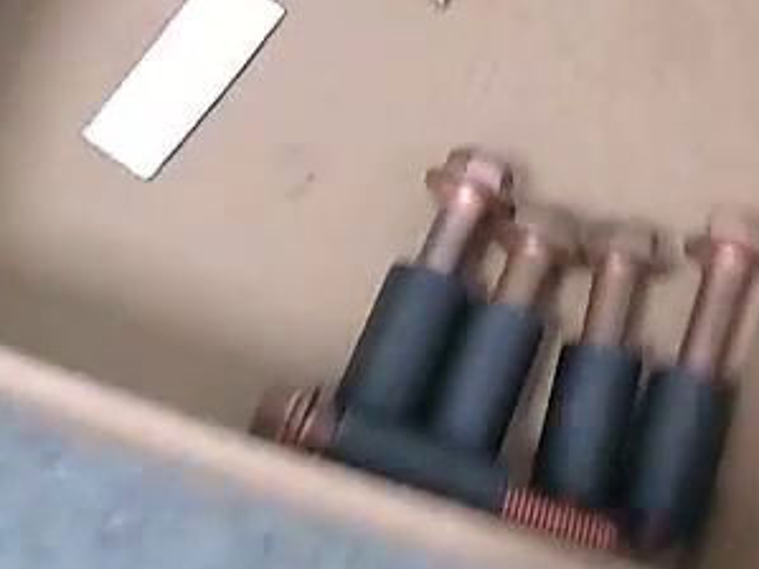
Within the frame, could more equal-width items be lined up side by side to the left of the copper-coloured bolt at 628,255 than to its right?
yes
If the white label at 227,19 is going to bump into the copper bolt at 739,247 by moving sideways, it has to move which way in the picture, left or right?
right
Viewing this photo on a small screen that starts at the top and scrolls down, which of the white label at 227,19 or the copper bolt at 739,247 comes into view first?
the white label
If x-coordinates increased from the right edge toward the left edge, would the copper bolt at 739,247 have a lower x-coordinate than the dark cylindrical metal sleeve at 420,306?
yes
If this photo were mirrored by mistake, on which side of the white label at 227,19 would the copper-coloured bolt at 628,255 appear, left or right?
left
